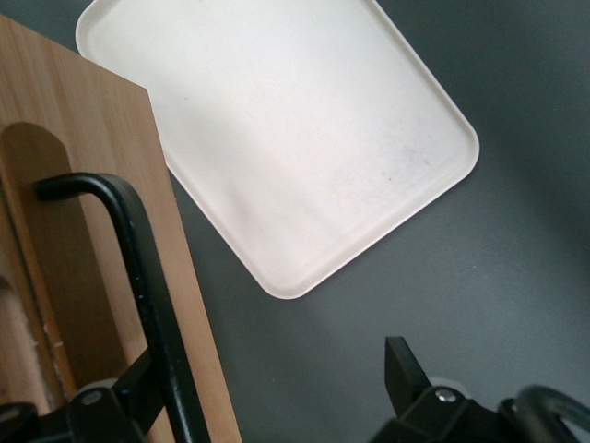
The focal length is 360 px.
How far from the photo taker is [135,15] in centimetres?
37.8

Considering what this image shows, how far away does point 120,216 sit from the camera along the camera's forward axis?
0.122m

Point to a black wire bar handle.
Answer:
[148, 278]

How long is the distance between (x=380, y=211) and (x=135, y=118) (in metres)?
0.249

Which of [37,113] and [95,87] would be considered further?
[95,87]

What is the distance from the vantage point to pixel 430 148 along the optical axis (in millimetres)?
360

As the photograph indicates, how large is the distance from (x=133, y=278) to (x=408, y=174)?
12.06 inches

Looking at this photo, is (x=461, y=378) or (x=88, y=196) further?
(x=461, y=378)

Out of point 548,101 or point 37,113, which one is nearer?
point 37,113

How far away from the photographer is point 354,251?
1.256ft

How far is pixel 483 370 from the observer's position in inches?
15.11

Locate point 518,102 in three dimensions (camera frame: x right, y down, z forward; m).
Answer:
(0.214, -0.116, 0.344)

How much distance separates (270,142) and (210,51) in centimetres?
11.5

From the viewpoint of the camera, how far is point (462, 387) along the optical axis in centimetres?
38.8

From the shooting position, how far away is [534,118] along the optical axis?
1.128 feet

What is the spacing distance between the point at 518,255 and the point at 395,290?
0.130 meters

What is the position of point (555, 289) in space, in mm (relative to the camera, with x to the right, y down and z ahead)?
(264, 70, 363)

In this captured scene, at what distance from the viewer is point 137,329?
0.563 ft
